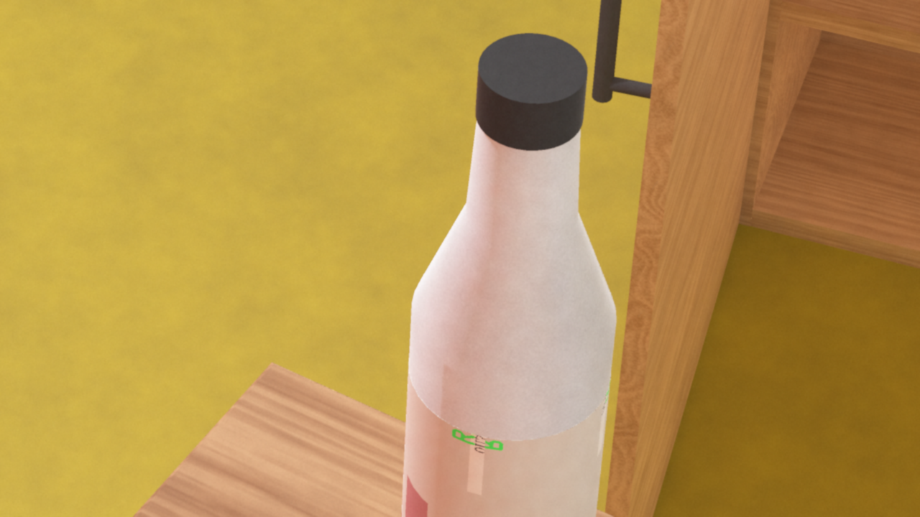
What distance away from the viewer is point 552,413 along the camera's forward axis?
37.63 inches

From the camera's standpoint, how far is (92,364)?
2.18 metres

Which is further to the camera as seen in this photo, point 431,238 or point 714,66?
point 431,238

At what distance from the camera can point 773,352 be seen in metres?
2.21

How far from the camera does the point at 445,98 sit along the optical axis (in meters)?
2.39

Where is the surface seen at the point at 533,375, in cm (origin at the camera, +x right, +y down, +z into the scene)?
(2.1, 3.4, 94.4)

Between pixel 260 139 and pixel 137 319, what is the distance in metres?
0.20

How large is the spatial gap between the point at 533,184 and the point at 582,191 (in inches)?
55.61

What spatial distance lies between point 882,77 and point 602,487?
45.4 centimetres

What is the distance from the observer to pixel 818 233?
2289mm

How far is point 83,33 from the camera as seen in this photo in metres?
2.42

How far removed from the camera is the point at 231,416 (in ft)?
3.68

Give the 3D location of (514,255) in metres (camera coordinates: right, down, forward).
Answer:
(0.015, -0.001, 0.929)

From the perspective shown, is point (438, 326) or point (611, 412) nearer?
point (438, 326)

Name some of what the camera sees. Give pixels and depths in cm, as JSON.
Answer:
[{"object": "bottle", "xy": [513, 311], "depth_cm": 93.5}]

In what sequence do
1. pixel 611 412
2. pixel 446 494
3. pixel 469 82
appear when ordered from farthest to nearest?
1. pixel 469 82
2. pixel 611 412
3. pixel 446 494

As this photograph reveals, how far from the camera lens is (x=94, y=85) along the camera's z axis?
2.38m

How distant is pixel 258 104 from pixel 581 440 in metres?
1.42
